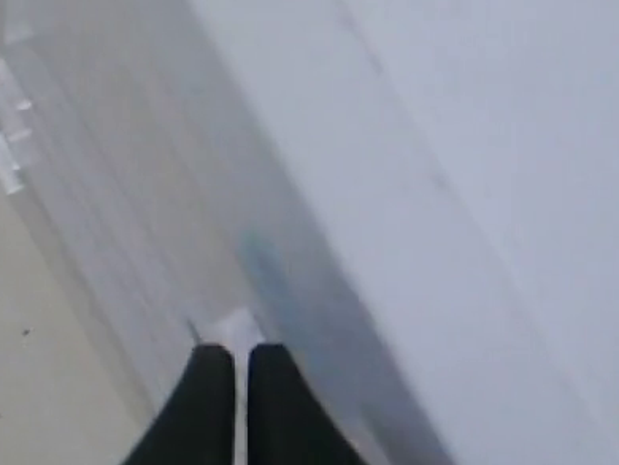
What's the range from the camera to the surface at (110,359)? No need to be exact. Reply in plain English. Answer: The surface at (110,359) appears at a camera distance of 0.32 m.
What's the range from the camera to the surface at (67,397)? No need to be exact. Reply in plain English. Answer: From where the picture was taken, the surface at (67,397) is about 0.31 m away.
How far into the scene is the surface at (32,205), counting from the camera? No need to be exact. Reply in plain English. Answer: Measured from the camera, the surface at (32,205) is 0.32 m away.
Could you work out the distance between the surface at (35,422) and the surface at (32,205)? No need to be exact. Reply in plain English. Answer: As the crow flies, the surface at (35,422) to the surface at (32,205) is 0.09 m.
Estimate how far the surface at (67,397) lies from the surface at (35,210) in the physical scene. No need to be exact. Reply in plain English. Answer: The straight-line distance between the surface at (35,210) and the surface at (67,397) is 0.08 m.
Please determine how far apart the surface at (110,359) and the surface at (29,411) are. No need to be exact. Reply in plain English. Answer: The surface at (110,359) and the surface at (29,411) are 0.04 m apart.
